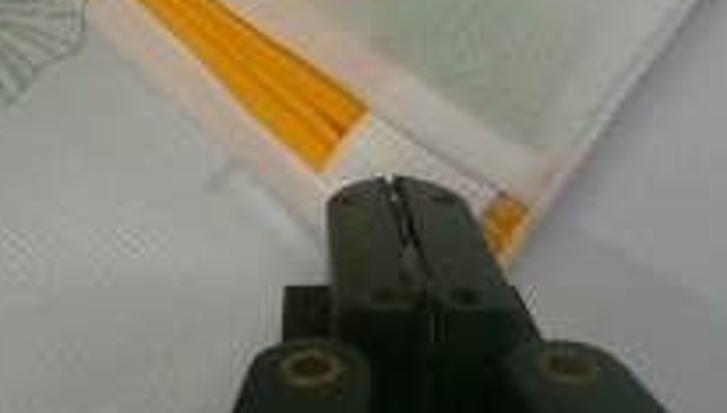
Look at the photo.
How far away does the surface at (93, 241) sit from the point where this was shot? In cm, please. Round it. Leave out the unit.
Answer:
12
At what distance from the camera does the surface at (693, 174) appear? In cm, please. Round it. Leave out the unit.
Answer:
11
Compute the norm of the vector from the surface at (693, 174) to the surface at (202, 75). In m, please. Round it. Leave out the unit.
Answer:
0.08
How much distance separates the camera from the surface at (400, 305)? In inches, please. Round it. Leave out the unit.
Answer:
3
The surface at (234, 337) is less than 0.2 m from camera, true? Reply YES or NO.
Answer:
YES
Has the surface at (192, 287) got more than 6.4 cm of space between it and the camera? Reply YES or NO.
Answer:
YES
